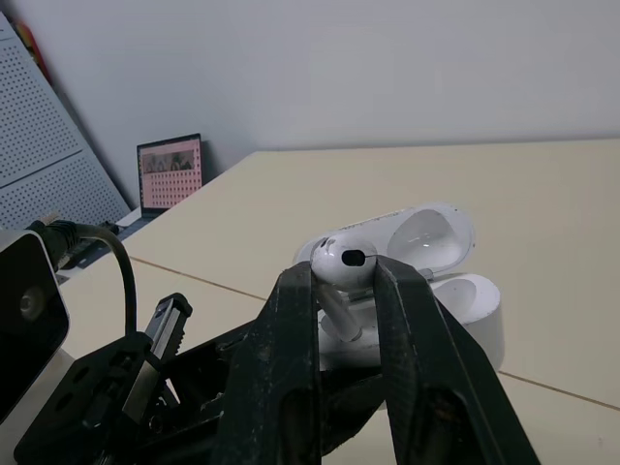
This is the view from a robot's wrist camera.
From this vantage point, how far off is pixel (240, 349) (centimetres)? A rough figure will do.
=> 7
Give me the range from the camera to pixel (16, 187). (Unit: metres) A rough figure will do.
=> 1.30
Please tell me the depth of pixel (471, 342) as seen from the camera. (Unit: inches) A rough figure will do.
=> 3
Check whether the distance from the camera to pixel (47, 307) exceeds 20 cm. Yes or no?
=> no
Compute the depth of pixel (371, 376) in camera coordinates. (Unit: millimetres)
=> 98
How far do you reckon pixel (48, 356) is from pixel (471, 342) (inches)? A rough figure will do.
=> 5
